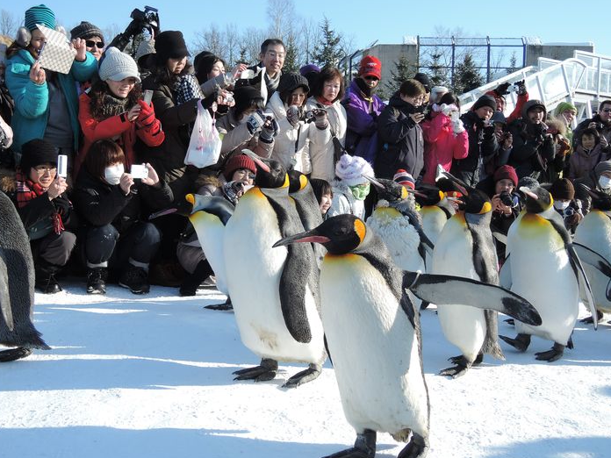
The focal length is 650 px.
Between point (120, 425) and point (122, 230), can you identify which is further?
point (122, 230)

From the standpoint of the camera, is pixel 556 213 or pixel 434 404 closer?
pixel 434 404

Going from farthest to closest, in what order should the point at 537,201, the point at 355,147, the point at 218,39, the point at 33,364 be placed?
the point at 218,39
the point at 355,147
the point at 537,201
the point at 33,364

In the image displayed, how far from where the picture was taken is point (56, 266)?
4110mm

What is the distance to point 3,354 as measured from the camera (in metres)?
2.78

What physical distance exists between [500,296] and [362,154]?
3412mm

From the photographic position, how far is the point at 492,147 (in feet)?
18.9

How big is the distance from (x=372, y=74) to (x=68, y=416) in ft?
12.5

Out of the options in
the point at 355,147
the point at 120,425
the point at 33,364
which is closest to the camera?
the point at 120,425

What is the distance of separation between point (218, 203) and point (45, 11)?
1742 millimetres

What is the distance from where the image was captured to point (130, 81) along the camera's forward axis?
420cm

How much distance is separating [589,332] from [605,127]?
4102mm

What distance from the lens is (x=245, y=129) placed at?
461 cm

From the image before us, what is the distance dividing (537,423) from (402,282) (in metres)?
0.78

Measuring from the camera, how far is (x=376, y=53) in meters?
26.6

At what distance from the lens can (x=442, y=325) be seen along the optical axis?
3.05 metres

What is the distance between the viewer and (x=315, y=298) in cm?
275

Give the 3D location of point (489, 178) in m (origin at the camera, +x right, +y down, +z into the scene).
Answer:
(1.60, -0.44, 5.68)

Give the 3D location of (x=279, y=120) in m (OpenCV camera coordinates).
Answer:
(-0.19, -0.80, 4.82)

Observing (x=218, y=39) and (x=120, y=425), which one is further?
(x=218, y=39)

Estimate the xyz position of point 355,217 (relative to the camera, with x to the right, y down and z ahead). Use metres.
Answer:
(0.15, -0.04, 2.01)

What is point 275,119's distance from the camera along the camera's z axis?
458 cm

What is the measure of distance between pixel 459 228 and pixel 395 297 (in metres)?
1.17
